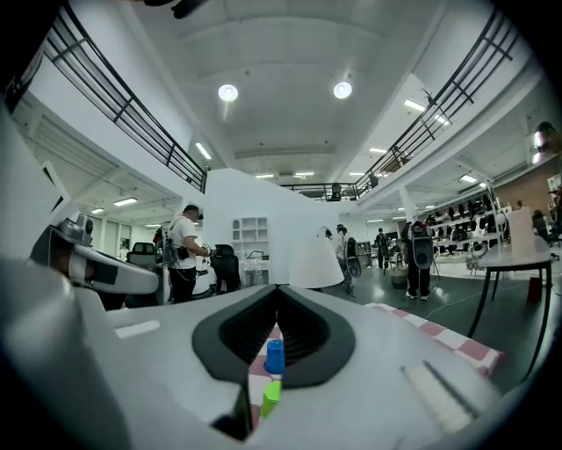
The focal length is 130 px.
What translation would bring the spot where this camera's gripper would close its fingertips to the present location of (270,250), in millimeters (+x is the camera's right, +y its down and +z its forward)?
(-207, 646, 2922)

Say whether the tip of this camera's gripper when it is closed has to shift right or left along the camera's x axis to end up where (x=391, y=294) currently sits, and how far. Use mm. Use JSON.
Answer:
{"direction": "right", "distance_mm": 1898}

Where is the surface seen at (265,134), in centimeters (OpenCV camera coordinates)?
(-52.8, -338.9, 462.3)

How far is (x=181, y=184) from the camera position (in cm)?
247.8

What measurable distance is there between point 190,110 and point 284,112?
9.523ft

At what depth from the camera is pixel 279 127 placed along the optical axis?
14.340 ft

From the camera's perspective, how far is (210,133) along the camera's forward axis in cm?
348.6

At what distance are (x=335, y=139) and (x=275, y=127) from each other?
256.5cm

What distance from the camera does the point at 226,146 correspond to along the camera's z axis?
4.636 metres

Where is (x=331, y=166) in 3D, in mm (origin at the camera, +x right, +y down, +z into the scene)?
(2678, -2783, 6253)

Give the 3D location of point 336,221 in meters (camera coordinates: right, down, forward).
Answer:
(1.532, 0.005, 3.360)

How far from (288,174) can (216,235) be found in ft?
17.016

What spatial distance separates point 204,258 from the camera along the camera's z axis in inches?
87.65

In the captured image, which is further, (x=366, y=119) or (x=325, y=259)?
(x=366, y=119)

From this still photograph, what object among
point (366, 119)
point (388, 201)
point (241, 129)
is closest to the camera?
point (366, 119)

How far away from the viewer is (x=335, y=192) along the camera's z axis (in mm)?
4832

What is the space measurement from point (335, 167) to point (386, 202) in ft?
10.348

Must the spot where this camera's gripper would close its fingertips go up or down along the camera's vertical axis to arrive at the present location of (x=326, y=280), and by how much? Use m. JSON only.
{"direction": "down", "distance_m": 0.136}

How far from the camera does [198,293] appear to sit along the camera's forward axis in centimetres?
190.9

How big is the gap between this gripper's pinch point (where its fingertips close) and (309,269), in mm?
343

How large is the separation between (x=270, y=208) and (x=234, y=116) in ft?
11.582

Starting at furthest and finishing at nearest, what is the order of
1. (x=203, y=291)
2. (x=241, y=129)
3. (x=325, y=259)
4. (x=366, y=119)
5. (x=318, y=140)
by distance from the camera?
(x=318, y=140), (x=241, y=129), (x=366, y=119), (x=203, y=291), (x=325, y=259)

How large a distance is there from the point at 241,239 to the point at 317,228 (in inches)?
73.66

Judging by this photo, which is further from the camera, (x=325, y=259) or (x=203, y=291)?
(x=203, y=291)

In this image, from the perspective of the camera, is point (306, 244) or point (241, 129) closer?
point (306, 244)

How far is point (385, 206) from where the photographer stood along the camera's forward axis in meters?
4.357

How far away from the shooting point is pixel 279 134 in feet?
15.479
